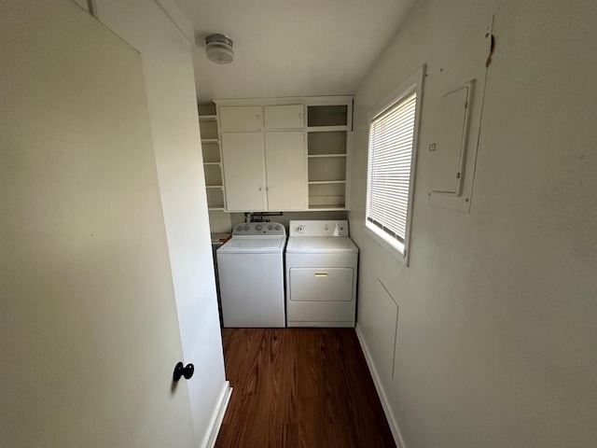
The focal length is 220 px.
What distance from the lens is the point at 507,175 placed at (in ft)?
1.91

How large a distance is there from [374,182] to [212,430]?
2031mm

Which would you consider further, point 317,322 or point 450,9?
point 317,322

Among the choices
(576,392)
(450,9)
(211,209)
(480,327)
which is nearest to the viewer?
(576,392)

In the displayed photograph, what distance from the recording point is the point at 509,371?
58cm

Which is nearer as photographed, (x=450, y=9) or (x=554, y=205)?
(x=554, y=205)

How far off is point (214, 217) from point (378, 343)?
2.31m

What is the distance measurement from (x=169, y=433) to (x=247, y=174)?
2129mm

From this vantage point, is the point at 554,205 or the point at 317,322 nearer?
the point at 554,205

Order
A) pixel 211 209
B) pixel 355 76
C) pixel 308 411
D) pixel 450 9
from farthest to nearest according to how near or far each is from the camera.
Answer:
pixel 211 209, pixel 355 76, pixel 308 411, pixel 450 9

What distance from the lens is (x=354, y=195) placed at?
2.40 metres

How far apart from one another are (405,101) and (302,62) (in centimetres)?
83

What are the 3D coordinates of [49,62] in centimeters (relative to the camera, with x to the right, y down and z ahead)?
(-50, -32, 44)

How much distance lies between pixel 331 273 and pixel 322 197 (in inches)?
39.5

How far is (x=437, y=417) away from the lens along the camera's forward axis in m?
0.90

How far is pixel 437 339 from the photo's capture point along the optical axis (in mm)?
903

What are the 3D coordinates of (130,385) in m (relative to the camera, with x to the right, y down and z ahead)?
(-0.47, 0.45, 0.61)

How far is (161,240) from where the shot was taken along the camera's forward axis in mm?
782

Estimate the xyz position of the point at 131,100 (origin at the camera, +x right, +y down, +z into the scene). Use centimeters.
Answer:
(-50, -37, 65)

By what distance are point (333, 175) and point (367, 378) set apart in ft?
6.92

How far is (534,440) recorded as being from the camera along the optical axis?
1.69 feet

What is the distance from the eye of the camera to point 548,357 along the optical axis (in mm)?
483

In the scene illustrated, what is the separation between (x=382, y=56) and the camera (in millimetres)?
1479
